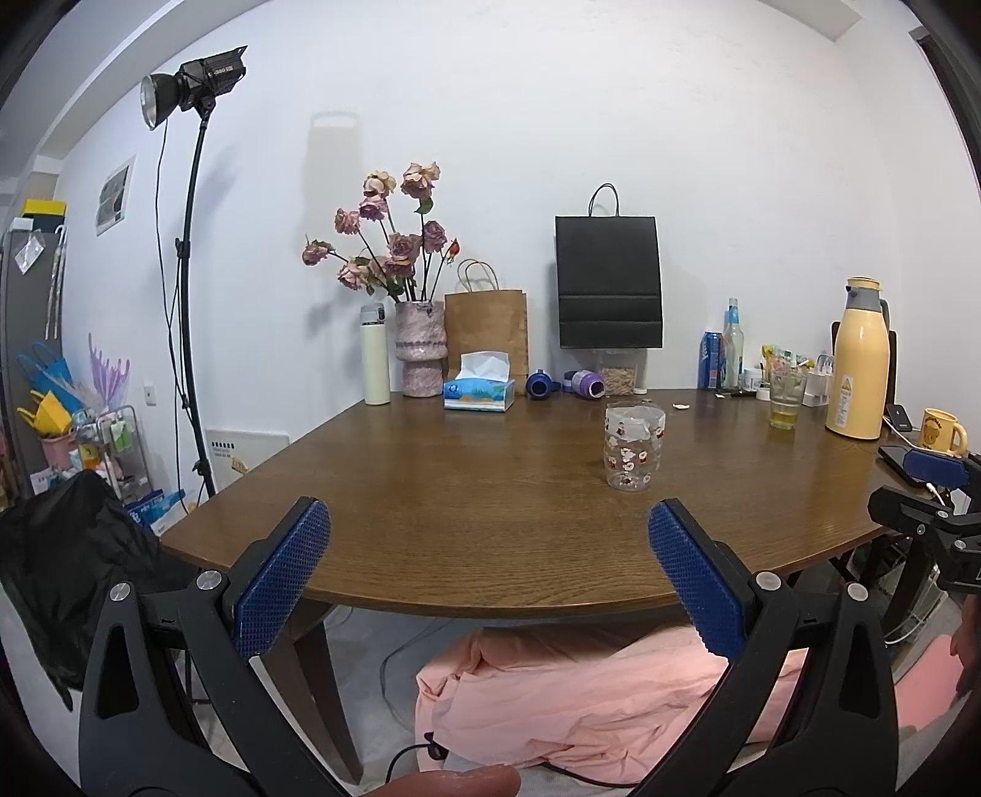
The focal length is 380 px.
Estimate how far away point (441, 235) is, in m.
0.80
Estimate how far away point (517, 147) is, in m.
0.91
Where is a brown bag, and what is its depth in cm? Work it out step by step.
Position in the image: (482, 319)
Endpoints: (445, 328), (526, 326)
Apparent size = sqrt((526 - 445)^2 + (328 - 326)^2) = 81 px
Actual size ≈ 21.1 cm
Distance from the camera = focal length * actual size / apparent size = 380 * 21.1 / 81 = 99.0 cm
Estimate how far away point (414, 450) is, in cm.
56.7
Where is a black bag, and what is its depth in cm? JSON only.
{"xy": [607, 264], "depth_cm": 83.9}
